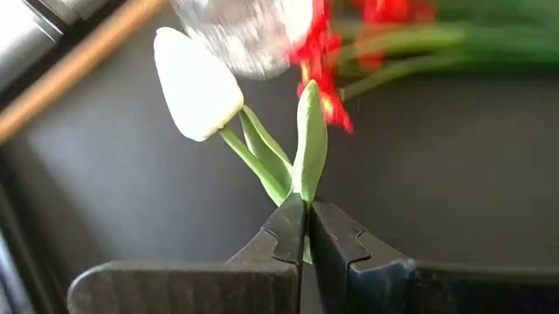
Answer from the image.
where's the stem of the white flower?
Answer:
it's between the black gripper's fingers.
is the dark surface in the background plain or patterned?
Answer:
plain, no pattern
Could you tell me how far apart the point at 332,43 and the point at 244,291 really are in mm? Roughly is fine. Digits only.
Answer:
147
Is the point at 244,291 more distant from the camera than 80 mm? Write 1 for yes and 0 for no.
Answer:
0
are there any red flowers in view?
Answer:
yes, there are some red flowers near the top.
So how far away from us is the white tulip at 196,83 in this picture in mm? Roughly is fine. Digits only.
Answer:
108
